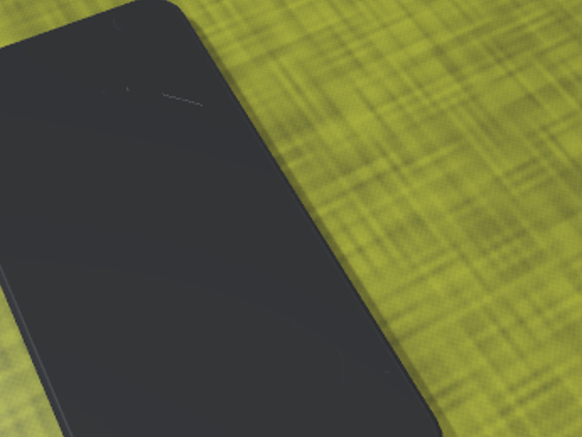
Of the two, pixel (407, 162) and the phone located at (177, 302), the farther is pixel (407, 162).
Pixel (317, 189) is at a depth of 0.215 m.
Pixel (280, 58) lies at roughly 0.238 m from the camera.
